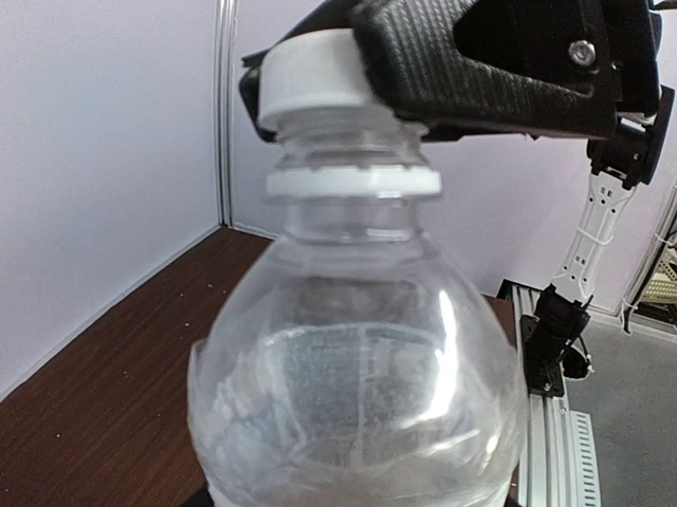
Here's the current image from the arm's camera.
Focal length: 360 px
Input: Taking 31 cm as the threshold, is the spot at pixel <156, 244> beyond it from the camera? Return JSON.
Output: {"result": true}
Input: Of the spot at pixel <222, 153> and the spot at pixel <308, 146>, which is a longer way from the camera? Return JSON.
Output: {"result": "spot at pixel <222, 153>"}
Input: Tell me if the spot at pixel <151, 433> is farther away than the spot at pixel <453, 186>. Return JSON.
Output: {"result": false}
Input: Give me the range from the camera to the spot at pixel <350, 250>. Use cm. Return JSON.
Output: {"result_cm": 6.9}
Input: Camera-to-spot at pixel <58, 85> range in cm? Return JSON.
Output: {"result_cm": 36.5}
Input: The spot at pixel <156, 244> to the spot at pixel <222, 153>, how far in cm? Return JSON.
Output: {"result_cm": 27.8}
